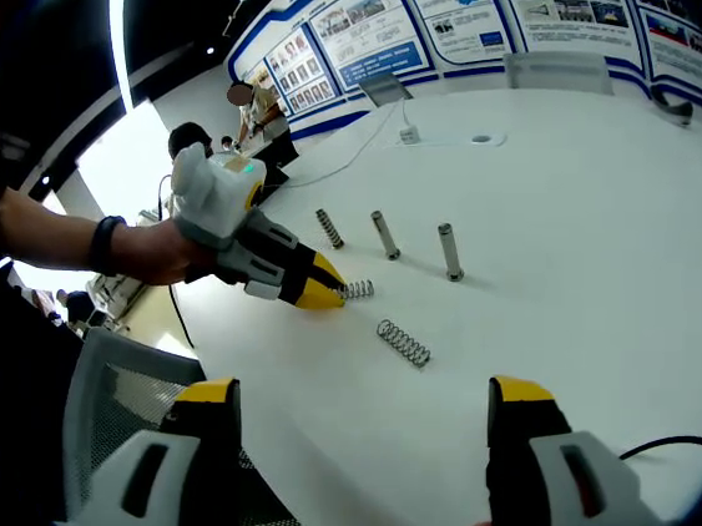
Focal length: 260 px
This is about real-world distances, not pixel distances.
distance from point (336,54) to point (211,111) is roughly 2.6 m
The vector from point (484,55) to point (363,96) has a length of 1.4 m.
Of point (211,111) and point (484,55), the one nearer the lens is point (484,55).
Comparing how far point (336,54) and point (478,329) are from the camera, the farther is point (336,54).
Point (560,236) appears at a camera distance of 0.2 m.
The camera depth at point (160,146) is 3.1 m.
